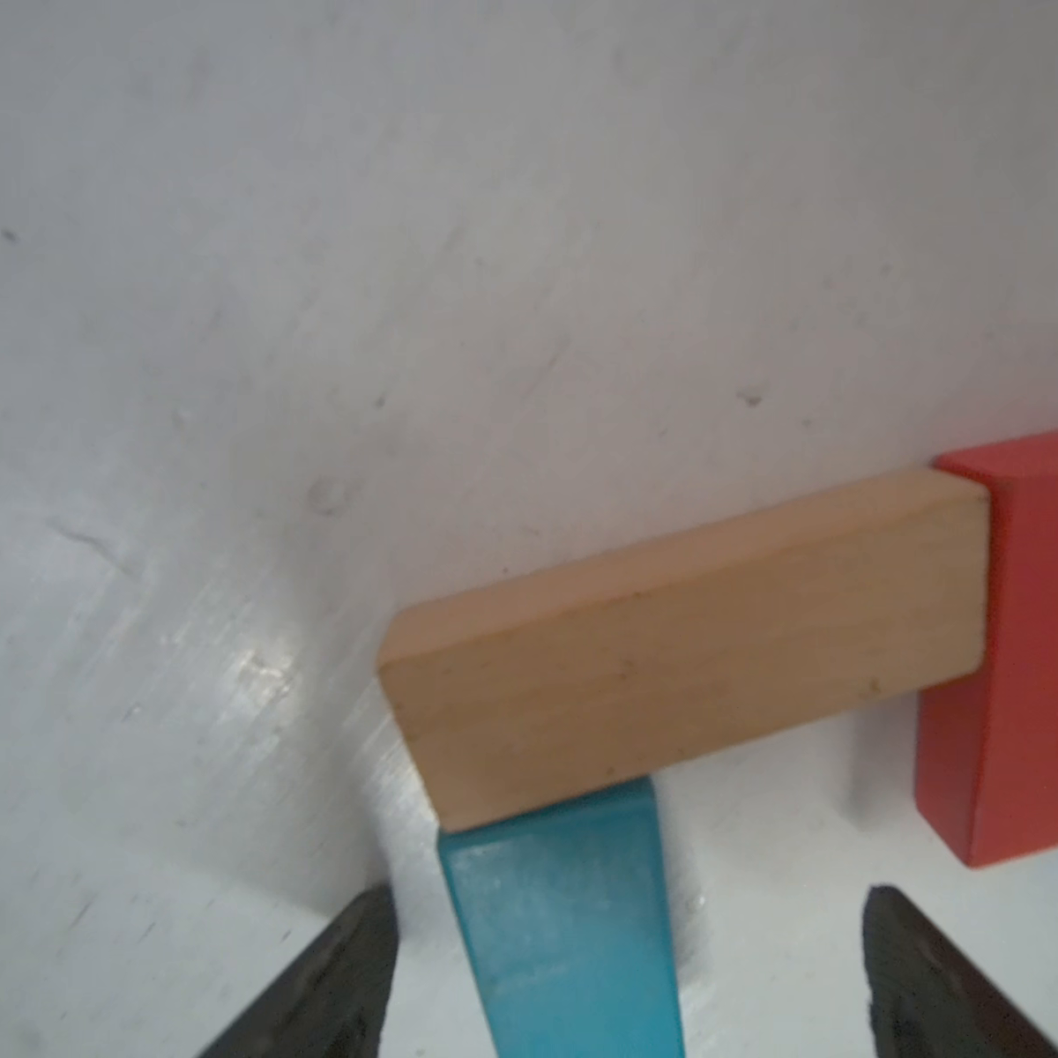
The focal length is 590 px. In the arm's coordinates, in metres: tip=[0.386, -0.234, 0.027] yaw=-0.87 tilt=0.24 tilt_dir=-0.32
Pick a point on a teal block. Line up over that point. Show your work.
Teal block: at (556, 875)
Where the gripper would land: (583, 888)
Offset right in the image ≈ -0.006 m
Offset up in the image ≈ 0.013 m
Image right, in the arm's axes = (cos(yaw), sin(yaw)) = (cos(-0.87), sin(-0.87)) = (0.645, -0.764)
Image up, in the arm's axes = (-sin(yaw), cos(yaw)) = (0.764, 0.645)
Move = offset right × image right + offset up × image up = -0.006 × (0.645, -0.764) + 0.013 × (0.764, 0.645) = (0.006, 0.013) m
New position = tip + move = (0.386, -0.234) + (0.006, 0.013) = (0.392, -0.221) m
Length of the move = √(0.006² + 0.013²) = 0.014 m
Already lined up (within 0.02 m)? 0.014 < 0.02, so yes
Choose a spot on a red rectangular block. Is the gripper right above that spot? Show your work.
Red rectangular block: at (1032, 733)
Where the gripper would land: (583, 888)
Offset right in the image ≈ 0.064 m
Offset up in the image ≈ 0.027 m
Image right, in the arm's axes = (cos(yaw), sin(yaw)) = (cos(-0.87), sin(-0.87)) = (0.645, -0.764)
Image up, in the arm's axes = (-sin(yaw), cos(yaw)) = (0.764, 0.645)
Move = offset right × image right + offset up × image up = 0.064 × (0.645, -0.764) + 0.027 × (0.764, 0.645) = (0.062, -0.031) m
New position = tip + move = (0.386, -0.234) + (0.062, -0.031) = (0.448, -0.265) m
Length of the move = √(0.062² + (-0.031)²) = 0.069 m
Lined up (within 0.02 m)? 0.069 ≥ 0.02, so no
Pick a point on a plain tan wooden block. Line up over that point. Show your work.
Plain tan wooden block: at (568, 677)
Where the gripper would land: (583, 888)
Offset right in the image ≈ -0.004 m
Offset up in the image ≈ 0.042 m
Image right, in the arm's axes = (cos(yaw), sin(yaw)) = (cos(-0.87), sin(-0.87)) = (0.645, -0.764)
Image up, in the arm's axes = (-sin(yaw), cos(yaw)) = (0.764, 0.645)
Move = offset right × image right + offset up × image up = -0.004 × (0.645, -0.764) + 0.042 × (0.764, 0.645) = (0.030, 0.030) m
New position = tip + move = (0.386, -0.234) + (0.030, 0.030) = (0.416, -0.204) m
Length of the move = √(0.030² + 0.030²) = 0.042 m
Already lined up (within 0.02 m)? 0.042 ≥ 0.02, so no
